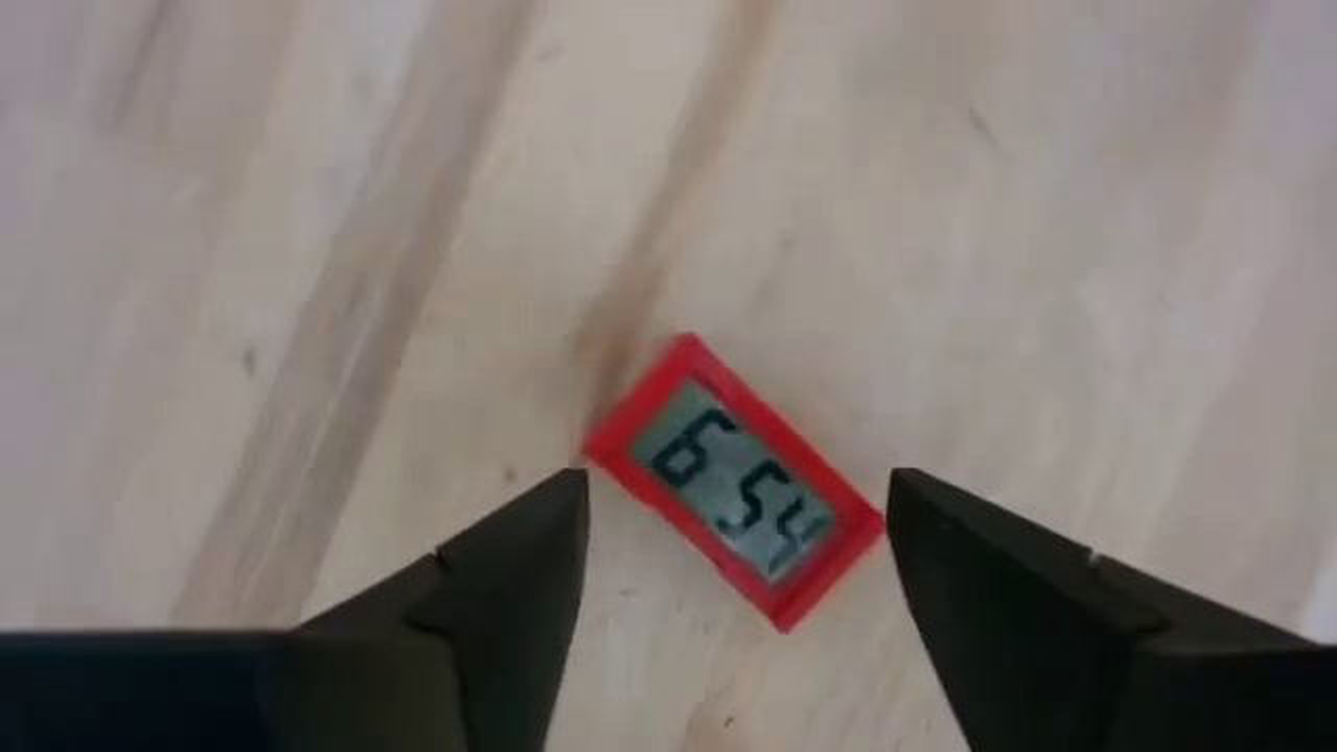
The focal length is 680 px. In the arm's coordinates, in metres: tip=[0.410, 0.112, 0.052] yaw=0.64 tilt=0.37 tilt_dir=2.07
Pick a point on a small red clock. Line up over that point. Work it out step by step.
Small red clock: pixel (694, 445)
Where the gripper would land: (720, 475)
Offset right in the image ≈ -0.006 m
Offset up in the image ≈ 0.006 m
Image right, in the arm's axes = (cos(yaw), sin(yaw)) = (cos(0.64), sin(0.64)) = (0.802, 0.597)
Image up, in the arm's axes = (-sin(yaw), cos(yaw)) = (-0.597, 0.802)
Move = offset right × image right + offset up × image up = -0.006 × (0.802, 0.597) + 0.006 × (-0.597, 0.802) = (-0.008, 0.001) m
Goal = tip + move = (0.410, 0.112) + (-0.008, 0.001) = (0.402, 0.113) m
Distance to move = √((-0.008)² + 0.001²) = 0.008 m
Lined up before moving (within 0.02 m)? 0.008 < 0.02, so yes
